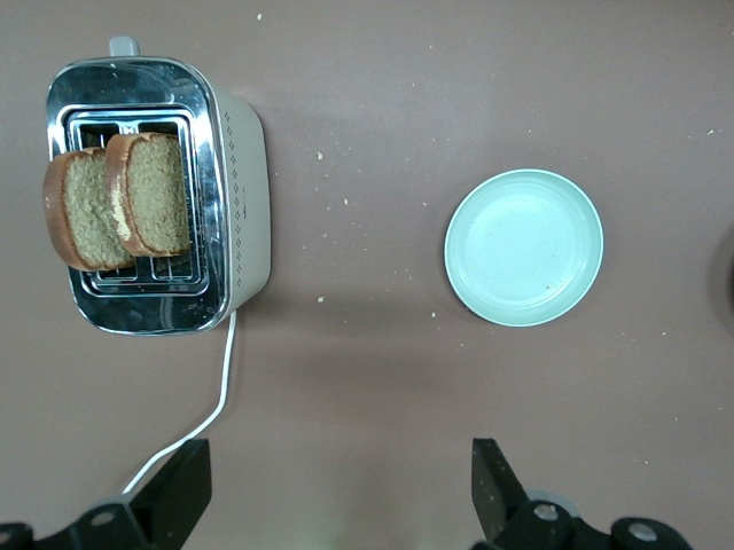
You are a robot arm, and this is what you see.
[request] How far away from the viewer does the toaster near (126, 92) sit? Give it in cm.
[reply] 37.3 centimeters.
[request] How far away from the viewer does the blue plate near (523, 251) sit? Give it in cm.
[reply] 56.9 centimeters.
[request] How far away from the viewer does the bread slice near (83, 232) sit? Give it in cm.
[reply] 36.4 centimeters.
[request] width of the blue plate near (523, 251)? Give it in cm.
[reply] 19.7 centimeters or so.
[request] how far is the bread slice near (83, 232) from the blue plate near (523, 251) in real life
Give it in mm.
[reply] I'd say 479 millimeters.
